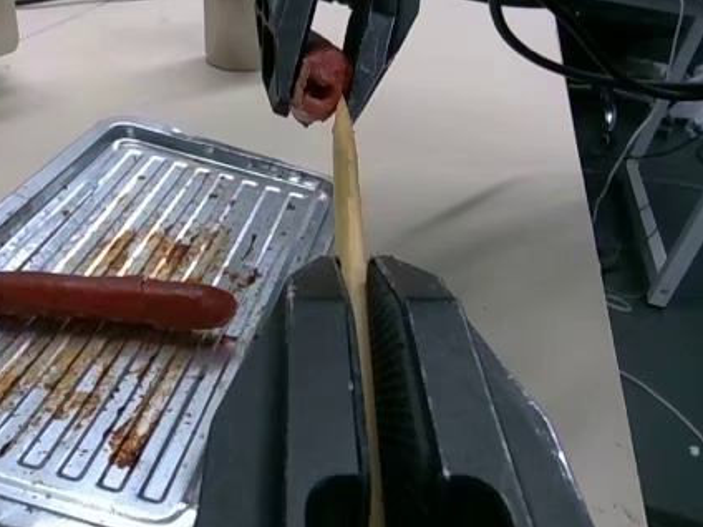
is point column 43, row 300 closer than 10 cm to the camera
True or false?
false
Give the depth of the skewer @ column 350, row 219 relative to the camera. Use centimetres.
about 10.9 cm
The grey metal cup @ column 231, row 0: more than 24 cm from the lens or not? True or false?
true
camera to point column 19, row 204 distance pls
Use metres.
about 0.280 m
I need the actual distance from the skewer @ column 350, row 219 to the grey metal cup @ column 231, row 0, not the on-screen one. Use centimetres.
about 38.8 cm
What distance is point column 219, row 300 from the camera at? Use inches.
about 9.3 in
